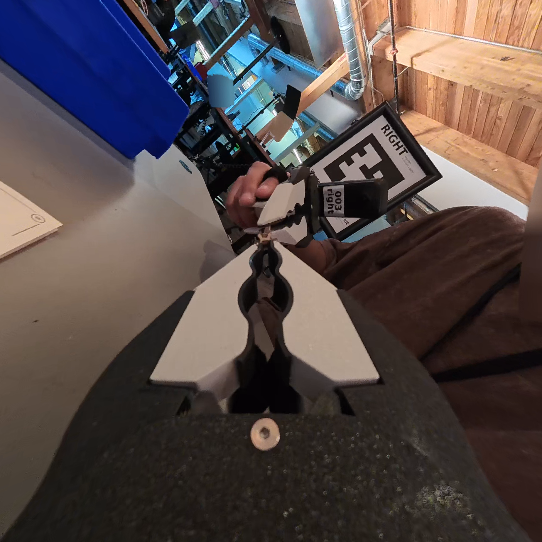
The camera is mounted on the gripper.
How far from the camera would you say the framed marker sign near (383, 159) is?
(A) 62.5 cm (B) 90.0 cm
A
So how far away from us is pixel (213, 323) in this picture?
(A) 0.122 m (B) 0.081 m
B
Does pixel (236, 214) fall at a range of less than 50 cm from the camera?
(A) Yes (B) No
A
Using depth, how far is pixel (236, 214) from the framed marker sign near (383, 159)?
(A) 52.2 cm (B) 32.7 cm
A
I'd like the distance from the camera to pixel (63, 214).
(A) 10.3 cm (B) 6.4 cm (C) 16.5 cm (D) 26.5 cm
C
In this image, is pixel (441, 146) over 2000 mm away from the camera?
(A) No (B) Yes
B
